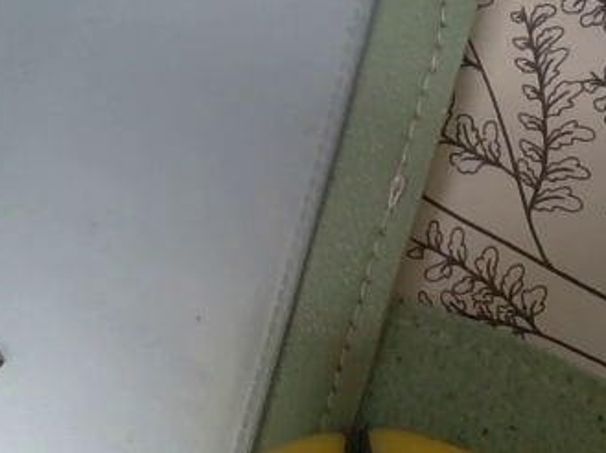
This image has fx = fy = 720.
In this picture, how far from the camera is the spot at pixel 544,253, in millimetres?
90
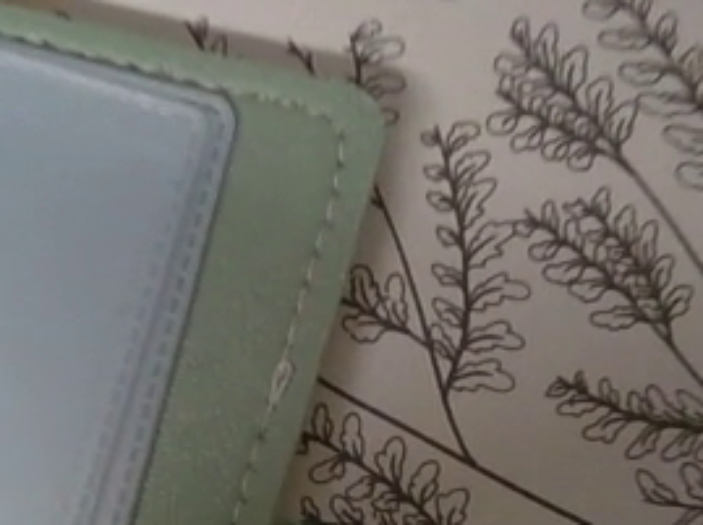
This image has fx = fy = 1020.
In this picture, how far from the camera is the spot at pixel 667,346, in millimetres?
101
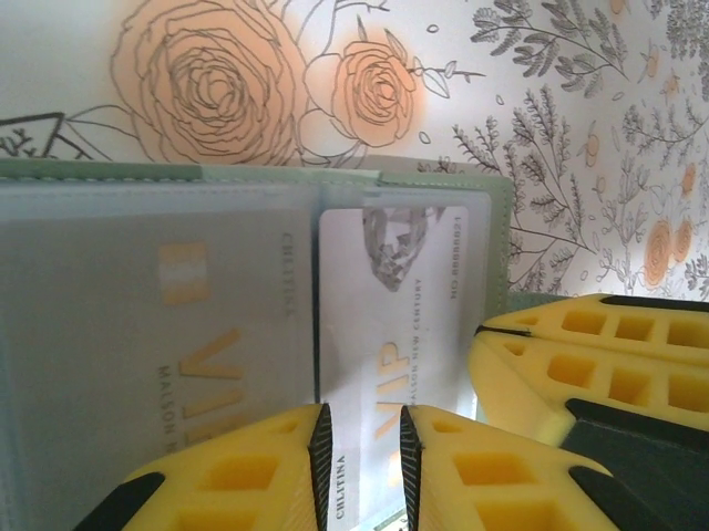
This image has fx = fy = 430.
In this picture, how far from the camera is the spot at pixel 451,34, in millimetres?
125
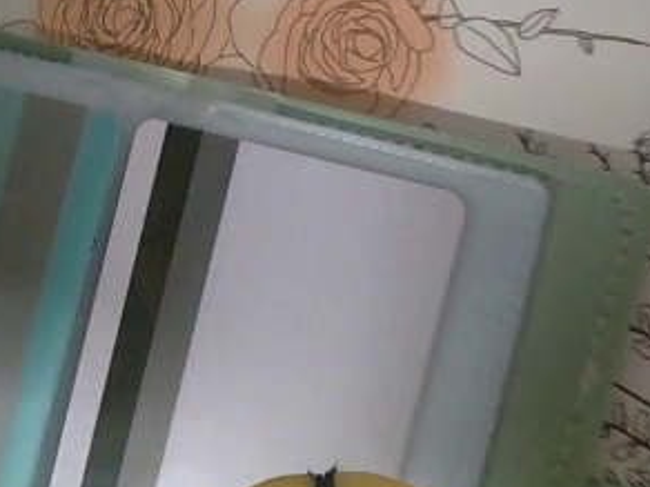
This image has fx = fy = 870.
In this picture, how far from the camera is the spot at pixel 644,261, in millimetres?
122
